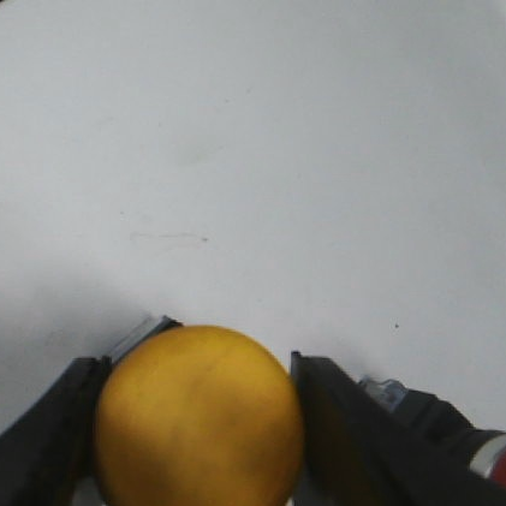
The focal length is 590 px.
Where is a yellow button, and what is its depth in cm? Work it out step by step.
Pixel: (198, 450)
Opposite edges: (95, 441), (302, 441)
Size in the image = 302 − 95 = 207 px
Actual size ≈ 3.6 cm
Distance = focal length × actual size ÷ size in the image = 590 × 3.6 ÷ 207 = 10.3 cm
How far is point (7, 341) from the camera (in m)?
0.161
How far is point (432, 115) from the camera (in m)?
0.221
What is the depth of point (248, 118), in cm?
19.3
